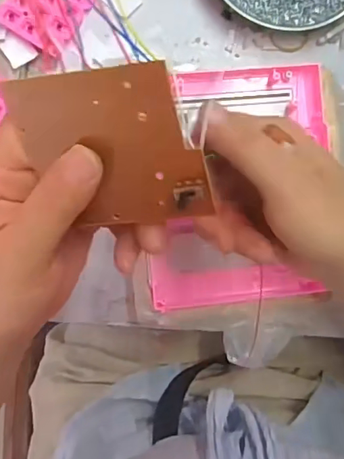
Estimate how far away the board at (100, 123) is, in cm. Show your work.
Opposite edges: (1, 84), (213, 211)
Actual span ≈ 10.1 cm
Span in pixels = √((213 - 1)² + (211 - 84)²) = 247 px
Focal length ≈ 500 px
Distance = focal length · actual span / span in pixels = 500 · 10.1 / 247 = 20.4 cm
